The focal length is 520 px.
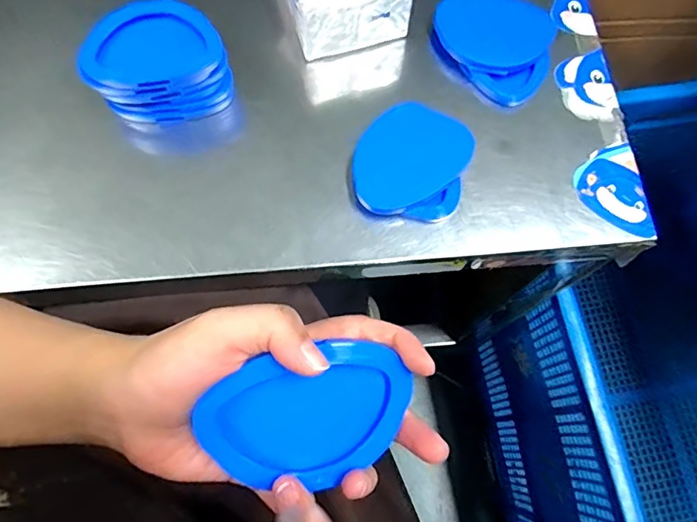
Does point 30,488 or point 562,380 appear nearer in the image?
point 30,488

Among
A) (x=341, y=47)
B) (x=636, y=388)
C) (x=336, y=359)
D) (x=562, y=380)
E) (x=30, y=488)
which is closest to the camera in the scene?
(x=336, y=359)

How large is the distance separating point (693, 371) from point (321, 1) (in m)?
1.000

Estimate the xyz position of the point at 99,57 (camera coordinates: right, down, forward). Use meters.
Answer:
(-0.181, -0.148, 0.376)

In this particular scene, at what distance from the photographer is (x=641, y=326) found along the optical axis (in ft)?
3.390

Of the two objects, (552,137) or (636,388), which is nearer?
(552,137)

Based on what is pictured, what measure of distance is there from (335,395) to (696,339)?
39.56 inches

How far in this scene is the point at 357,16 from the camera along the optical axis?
39.5cm

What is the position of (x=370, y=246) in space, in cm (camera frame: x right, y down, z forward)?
(1.6, -1.1, 37.7)

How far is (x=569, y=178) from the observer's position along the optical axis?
0.396 metres

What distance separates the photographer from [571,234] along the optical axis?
0.384 meters

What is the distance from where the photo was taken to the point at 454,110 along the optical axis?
0.415 meters

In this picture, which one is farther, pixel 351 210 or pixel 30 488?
pixel 351 210

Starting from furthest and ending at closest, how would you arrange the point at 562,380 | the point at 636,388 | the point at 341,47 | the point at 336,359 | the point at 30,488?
the point at 636,388, the point at 562,380, the point at 341,47, the point at 30,488, the point at 336,359

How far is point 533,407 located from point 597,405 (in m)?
0.262

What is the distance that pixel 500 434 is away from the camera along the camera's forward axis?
1.000 m

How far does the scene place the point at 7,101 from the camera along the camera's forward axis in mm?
411

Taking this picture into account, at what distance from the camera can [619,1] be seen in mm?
655

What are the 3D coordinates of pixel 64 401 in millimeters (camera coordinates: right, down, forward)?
(-125, 62, 228)

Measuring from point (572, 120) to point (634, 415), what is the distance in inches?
32.81

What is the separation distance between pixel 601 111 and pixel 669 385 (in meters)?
0.815

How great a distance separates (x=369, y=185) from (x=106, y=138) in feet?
0.684

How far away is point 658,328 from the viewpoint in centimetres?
102.0
